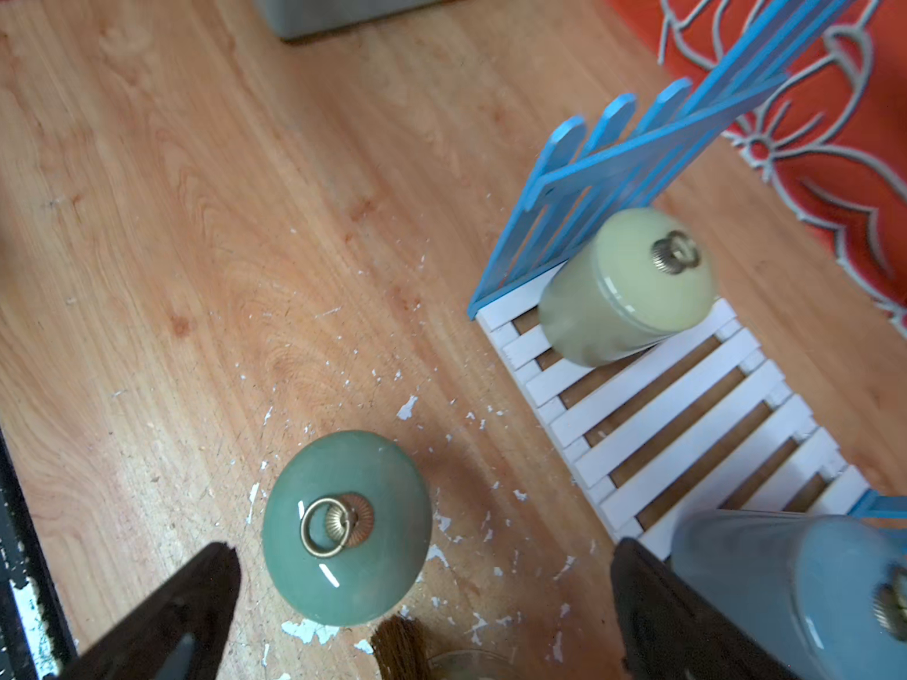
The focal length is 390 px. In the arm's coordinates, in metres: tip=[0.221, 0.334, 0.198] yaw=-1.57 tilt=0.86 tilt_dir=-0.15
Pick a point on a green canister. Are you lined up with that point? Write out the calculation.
Green canister: pixel (346, 527)
Spot straight below the gripper: (389, 536)
Offset right in the image ≈ -0.020 m
Offset up in the image ≈ 0.004 m
Image right, in the arm's axes = (cos(yaw), sin(yaw)) = (cos(-1.57), sin(-1.57)) = (0.001, -1.000)
Image up, in the arm's axes = (-sin(yaw), cos(yaw)) = (1.000, 0.001)
Move = offset right * image right + offset up * image up = -0.020 * (0.001, -1.000) + 0.004 * (1.000, 0.001) = (0.004, 0.020) m
Target = tip + move = (0.221, 0.334) + (0.004, 0.020) = (0.225, 0.354) m
Distance to move = sqrt(0.004^2 + 0.020^2) = 0.02040 m
Lined up (within 0.02 m)? 0.02040 >= 0.02, so no
